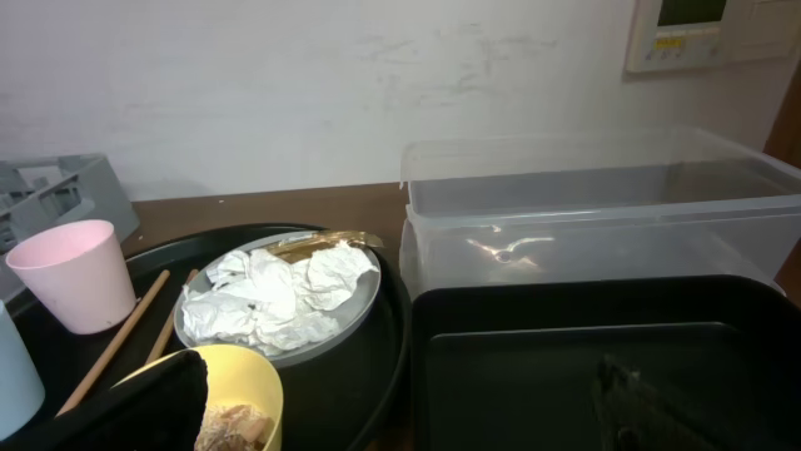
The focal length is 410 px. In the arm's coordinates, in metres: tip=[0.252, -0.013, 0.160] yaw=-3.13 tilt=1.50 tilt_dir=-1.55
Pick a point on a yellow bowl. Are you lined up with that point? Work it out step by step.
Yellow bowl: pixel (243, 376)
Going straight down, the gripper lands: below the image
Error right in the image: about -0.117 m
Error up in the image: about 0.125 m
Image right, in the arm's axes = (cos(yaw), sin(yaw)) = (cos(-3.13), sin(-3.13)) = (-1.000, -0.012)
Image up, in the arm's axes = (-sin(yaw), cos(yaw)) = (0.012, -1.000)
Move = error right * image right + error up * image up = -0.117 * (-1.000, -0.012) + 0.125 * (0.012, -1.000) = (0.119, -0.124) m
Target = tip + move = (0.252, -0.013) + (0.119, -0.124) = (0.371, -0.137) m
Length of the move = sqrt(0.119^2 + (-0.124)^2) = 0.172 m
Lined up (within 0.02 m)? 0.172 >= 0.02, so no
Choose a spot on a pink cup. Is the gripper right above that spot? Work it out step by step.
Pink cup: pixel (68, 262)
Going straight down, the gripper lands: below the image
Error right in the image: about -0.271 m
Error up in the image: about 0.199 m
Image right, in the arm's axes = (cos(yaw), sin(yaw)) = (cos(-3.13), sin(-3.13)) = (-1.000, -0.012)
Image up, in the arm's axes = (-sin(yaw), cos(yaw)) = (0.012, -1.000)
Move = error right * image right + error up * image up = -0.271 * (-1.000, -0.012) + 0.199 * (0.012, -1.000) = (0.273, -0.196) m
Target = tip + move = (0.252, -0.013) + (0.273, -0.196) = (0.525, -0.209) m
Length of the move = sqrt(0.273^2 + (-0.196)^2) = 0.336 m
Lined up (within 0.02 m)? 0.336 >= 0.02, so no
